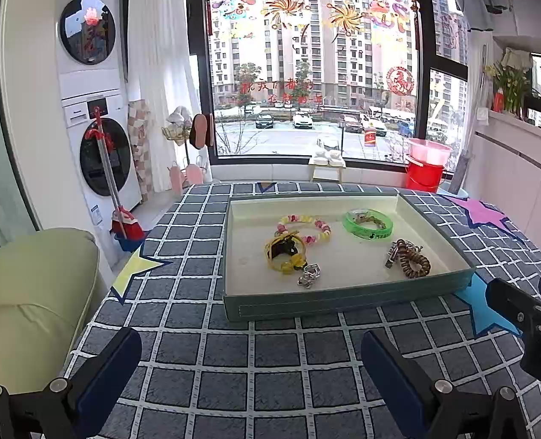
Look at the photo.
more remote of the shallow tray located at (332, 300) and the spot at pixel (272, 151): The spot at pixel (272, 151).
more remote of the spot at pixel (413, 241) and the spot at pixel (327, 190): The spot at pixel (327, 190).
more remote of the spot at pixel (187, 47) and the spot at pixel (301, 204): The spot at pixel (187, 47).
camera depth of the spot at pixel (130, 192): 1.641 m.
